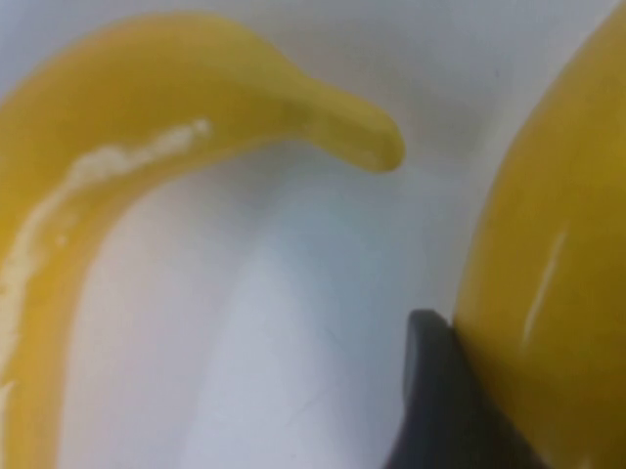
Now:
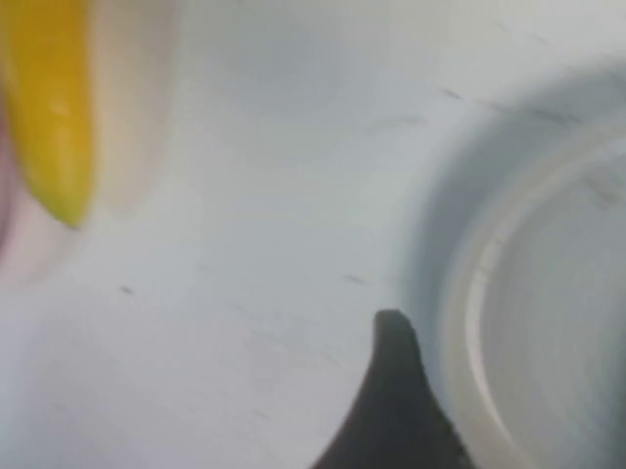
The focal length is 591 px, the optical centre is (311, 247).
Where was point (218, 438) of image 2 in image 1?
out of view
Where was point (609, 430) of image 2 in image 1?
out of view
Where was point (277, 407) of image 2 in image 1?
out of view
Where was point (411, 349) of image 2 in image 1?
on the gripper
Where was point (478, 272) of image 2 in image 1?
out of view
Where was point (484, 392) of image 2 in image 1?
out of view
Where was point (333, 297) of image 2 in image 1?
out of view
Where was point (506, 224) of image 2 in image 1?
out of view
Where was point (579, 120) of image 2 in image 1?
out of view
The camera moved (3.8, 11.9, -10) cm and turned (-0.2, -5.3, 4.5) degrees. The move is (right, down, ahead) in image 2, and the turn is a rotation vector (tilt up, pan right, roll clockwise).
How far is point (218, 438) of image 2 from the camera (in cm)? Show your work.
Same point in image 1: out of view, so can't triangulate
Estimated depth ≈ 31.7 cm
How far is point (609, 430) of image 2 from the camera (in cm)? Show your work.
Same point in image 1: out of view, so can't triangulate
Estimated depth ≈ 25.9 cm
